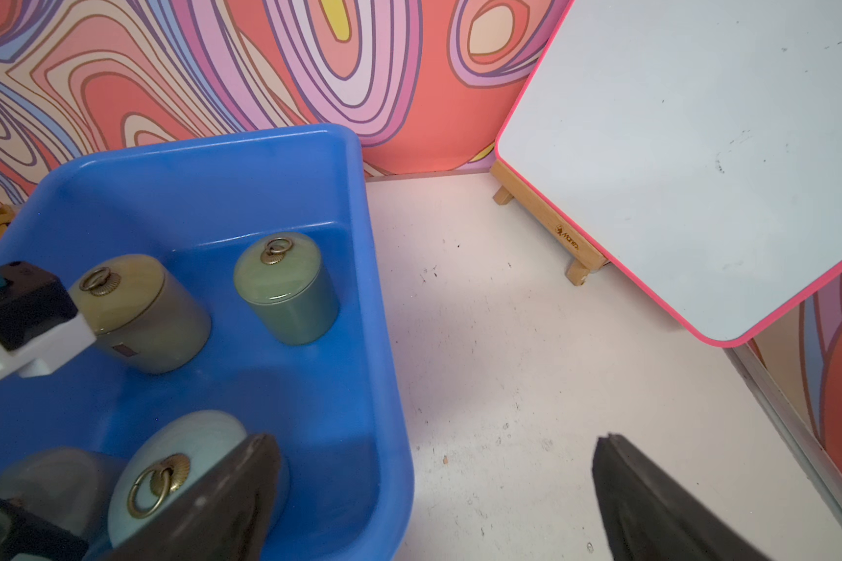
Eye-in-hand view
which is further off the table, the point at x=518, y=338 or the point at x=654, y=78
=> the point at x=654, y=78
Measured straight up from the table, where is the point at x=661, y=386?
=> roughly 0.0 cm
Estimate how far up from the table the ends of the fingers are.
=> roughly 22.3 cm
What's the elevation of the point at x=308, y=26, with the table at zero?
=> roughly 18.1 cm
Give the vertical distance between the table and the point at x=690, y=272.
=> roughly 8.5 cm
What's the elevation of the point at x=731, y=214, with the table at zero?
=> roughly 13.5 cm
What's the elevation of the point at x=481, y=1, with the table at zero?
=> roughly 20.5 cm
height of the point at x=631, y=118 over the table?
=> roughly 15.5 cm
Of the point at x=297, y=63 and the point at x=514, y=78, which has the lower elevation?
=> the point at x=514, y=78
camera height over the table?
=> roughly 32.9 cm
